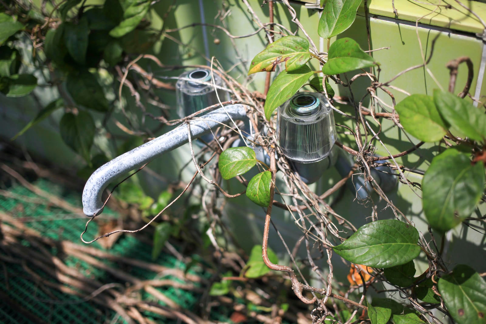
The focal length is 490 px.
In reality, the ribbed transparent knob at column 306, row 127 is 2.0 in wide.
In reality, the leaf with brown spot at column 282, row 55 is 1.1 in wide.
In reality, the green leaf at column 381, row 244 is 1.5 in wide.
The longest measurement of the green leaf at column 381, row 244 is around 2.6 in.
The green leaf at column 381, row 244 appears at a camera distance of 15.2 in.
